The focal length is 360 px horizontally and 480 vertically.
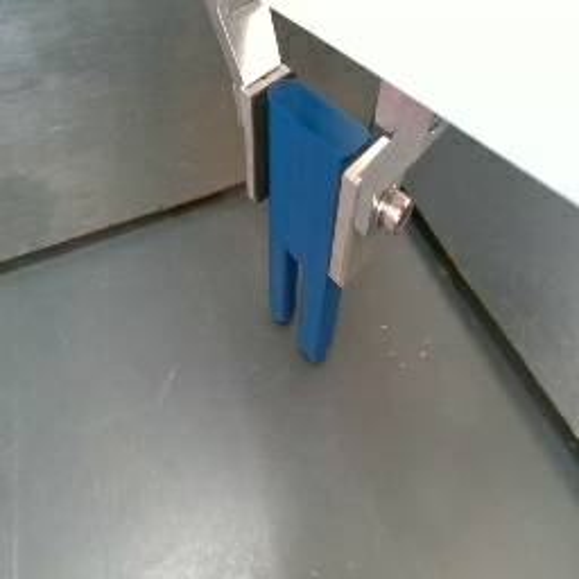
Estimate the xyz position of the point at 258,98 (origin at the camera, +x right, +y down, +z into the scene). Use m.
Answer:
(-0.009, -0.053, 0.130)

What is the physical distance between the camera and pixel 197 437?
6.91 inches

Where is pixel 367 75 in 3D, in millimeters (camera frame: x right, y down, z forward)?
(64, -122, 264)

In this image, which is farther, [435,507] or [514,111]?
[435,507]

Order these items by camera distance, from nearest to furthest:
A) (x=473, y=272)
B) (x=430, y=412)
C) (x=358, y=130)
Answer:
(x=358, y=130) < (x=430, y=412) < (x=473, y=272)

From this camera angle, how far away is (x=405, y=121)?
9.5 centimetres

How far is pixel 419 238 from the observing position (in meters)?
0.239

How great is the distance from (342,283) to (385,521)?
0.088m

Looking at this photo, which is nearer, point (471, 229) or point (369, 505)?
point (369, 505)

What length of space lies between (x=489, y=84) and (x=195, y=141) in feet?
0.662

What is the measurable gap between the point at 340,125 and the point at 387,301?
0.114 m

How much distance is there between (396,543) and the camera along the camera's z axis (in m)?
0.155

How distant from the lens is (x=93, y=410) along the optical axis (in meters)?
0.181

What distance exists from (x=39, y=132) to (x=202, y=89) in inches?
3.91

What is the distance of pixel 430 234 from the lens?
23.6 cm

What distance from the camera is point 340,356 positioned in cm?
19.7

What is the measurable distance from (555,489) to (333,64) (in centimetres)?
23.3

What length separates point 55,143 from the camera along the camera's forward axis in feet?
0.697

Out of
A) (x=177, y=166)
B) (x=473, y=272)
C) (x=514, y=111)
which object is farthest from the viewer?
(x=177, y=166)

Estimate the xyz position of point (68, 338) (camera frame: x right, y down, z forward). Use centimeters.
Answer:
(-12.2, 2.0, 20.0)

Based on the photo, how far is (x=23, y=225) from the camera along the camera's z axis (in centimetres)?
21.3

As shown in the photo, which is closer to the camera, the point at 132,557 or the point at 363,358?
the point at 132,557

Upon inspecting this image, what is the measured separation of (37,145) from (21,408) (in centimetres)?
11.5
